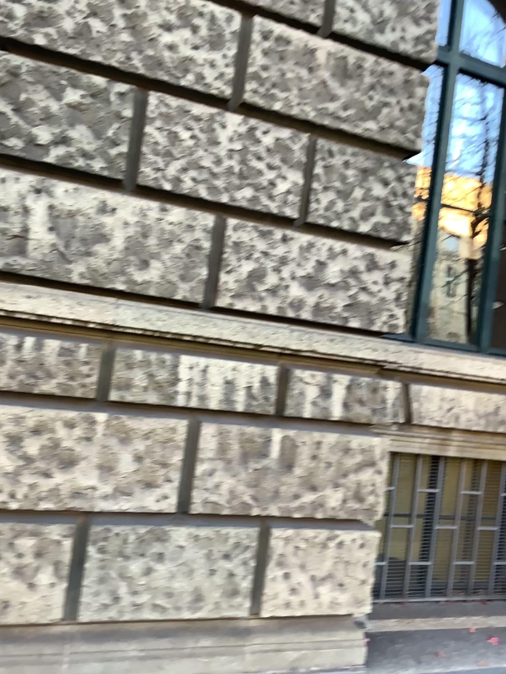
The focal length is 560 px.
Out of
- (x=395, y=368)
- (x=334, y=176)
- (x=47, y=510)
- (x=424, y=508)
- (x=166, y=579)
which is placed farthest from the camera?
(x=424, y=508)

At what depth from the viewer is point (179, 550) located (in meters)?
2.69

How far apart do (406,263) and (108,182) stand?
1627 mm

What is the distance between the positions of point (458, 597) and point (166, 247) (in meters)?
3.09

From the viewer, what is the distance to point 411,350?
3141 mm

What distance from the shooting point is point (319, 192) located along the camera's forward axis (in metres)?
2.92

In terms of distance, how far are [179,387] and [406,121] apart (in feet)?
6.28

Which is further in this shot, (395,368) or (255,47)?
(395,368)

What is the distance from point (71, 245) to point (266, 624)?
7.00 feet

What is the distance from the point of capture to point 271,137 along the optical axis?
9.30 ft

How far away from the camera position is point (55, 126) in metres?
2.51

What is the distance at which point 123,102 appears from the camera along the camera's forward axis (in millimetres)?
2607

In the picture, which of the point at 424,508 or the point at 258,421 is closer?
the point at 258,421

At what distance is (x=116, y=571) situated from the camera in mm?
2604

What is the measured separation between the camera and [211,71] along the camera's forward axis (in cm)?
273

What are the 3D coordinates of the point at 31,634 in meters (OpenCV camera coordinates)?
(-0.99, 1.37, 2.52)

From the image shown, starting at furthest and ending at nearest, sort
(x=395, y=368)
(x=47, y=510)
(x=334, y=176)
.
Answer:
(x=395, y=368), (x=334, y=176), (x=47, y=510)

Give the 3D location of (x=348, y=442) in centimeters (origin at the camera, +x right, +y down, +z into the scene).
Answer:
(51, 60, 296)

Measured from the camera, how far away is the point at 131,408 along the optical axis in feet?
8.61

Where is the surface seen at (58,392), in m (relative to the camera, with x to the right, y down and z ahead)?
(-0.87, 0.28, 2.52)

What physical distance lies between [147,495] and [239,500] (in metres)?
0.46

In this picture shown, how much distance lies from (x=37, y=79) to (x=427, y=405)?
280 centimetres

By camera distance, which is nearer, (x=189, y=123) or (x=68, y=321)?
(x=68, y=321)
